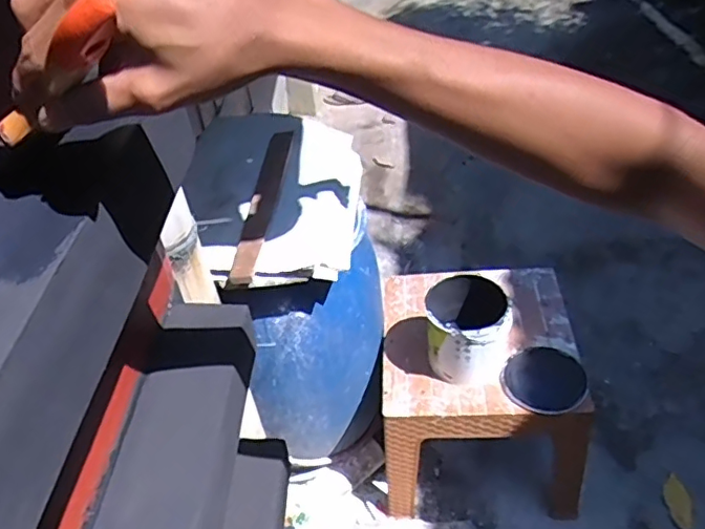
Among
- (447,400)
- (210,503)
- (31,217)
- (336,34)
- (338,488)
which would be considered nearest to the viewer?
(336,34)

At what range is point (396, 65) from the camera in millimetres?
310

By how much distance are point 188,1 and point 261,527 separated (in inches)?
26.52

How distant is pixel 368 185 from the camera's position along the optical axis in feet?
9.120

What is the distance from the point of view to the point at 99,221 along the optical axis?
356mm

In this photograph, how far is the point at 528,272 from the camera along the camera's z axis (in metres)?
1.617

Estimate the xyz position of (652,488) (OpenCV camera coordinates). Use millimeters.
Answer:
(829, 620, 1643)

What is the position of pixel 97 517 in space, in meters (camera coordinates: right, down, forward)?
(-0.215, 0.213, 0.499)

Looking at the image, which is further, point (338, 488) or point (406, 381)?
point (338, 488)

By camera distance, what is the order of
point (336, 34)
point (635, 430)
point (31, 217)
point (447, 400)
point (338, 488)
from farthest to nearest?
1. point (635, 430)
2. point (338, 488)
3. point (447, 400)
4. point (31, 217)
5. point (336, 34)

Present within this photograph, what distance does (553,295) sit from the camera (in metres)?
1.576

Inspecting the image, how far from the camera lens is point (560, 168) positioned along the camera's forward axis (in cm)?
35.2

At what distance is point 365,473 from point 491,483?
37.0 cm

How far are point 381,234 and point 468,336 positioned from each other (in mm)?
1358

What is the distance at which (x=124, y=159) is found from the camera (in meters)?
0.431

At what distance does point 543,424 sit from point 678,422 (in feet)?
2.632

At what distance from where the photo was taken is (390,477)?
157.0 cm

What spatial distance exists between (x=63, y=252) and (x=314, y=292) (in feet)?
2.998

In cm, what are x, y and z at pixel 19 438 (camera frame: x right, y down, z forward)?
(-15.6, 8.1, 27.8)

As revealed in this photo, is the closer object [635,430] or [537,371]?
[537,371]

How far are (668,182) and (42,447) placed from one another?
0.364 meters

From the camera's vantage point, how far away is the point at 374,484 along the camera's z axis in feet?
5.786

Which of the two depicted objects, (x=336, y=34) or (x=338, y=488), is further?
(x=338, y=488)
